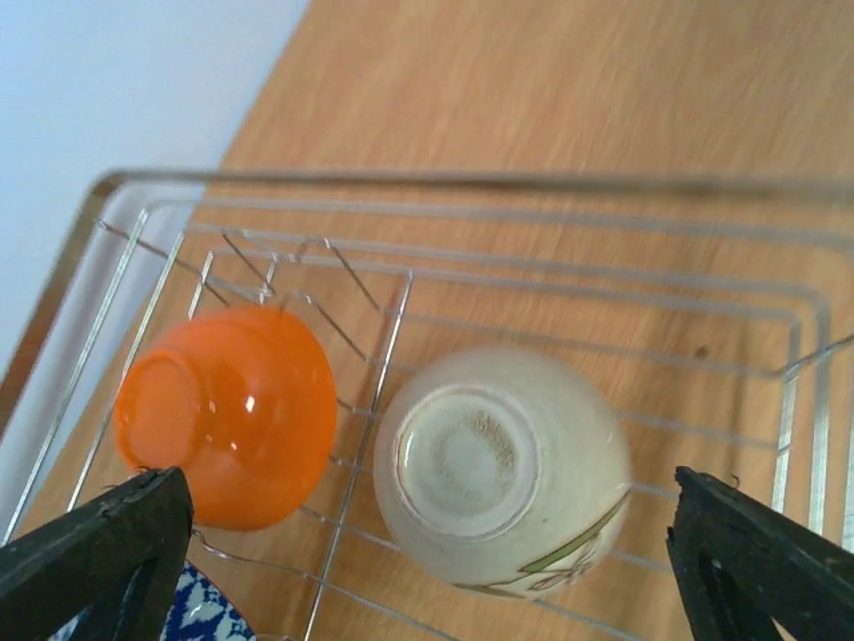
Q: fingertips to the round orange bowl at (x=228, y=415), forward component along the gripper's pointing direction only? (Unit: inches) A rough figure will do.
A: roughly 4 in
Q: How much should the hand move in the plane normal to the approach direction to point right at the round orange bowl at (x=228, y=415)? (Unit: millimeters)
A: left by 84 mm, down by 62 mm
